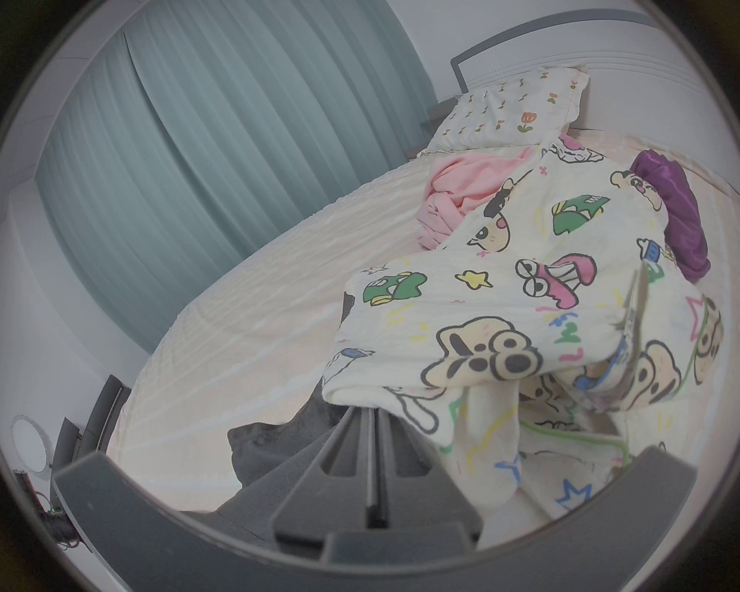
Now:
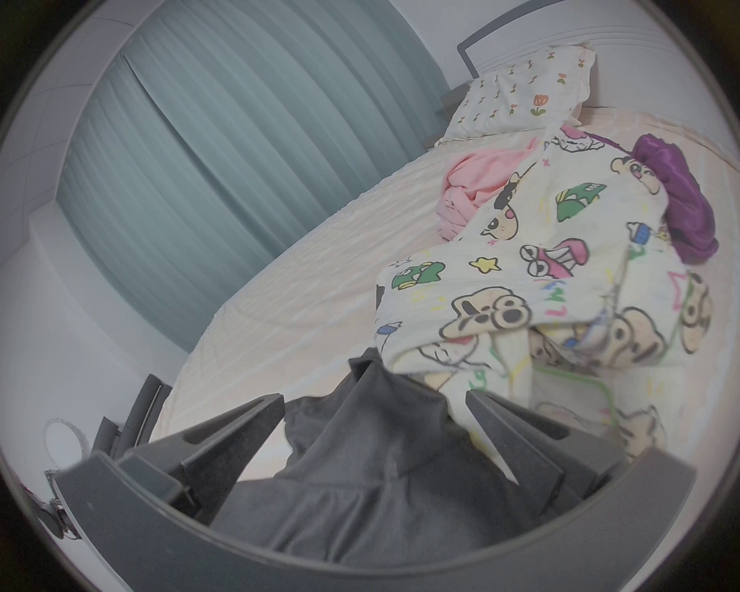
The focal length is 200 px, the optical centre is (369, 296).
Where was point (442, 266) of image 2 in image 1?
[423, 278]
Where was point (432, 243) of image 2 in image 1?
[411, 250]
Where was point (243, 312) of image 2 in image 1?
[205, 315]
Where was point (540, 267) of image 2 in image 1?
[538, 286]
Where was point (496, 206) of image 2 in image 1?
[486, 214]
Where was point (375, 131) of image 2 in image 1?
[359, 137]
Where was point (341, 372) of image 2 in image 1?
[300, 397]
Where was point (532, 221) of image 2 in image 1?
[525, 233]
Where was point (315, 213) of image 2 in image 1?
[289, 214]
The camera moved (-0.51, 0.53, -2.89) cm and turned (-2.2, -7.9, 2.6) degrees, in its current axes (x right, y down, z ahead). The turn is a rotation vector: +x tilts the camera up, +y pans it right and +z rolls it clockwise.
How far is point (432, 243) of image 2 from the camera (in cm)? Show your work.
Match in image 1: (411, 250)
Lens distortion: small
Without the rotation = (411, 250) rotated by (2.2, 7.9, -2.6) degrees = (439, 237)
Parallax in x = 439 − 432 = 7 px, too small to triangulate
Estimated depth ≈ 27.6 cm
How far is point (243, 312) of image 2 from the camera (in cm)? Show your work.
Match in image 1: (205, 315)
Lens distortion: too large to triangulate
Estimated depth ≈ 65.1 cm
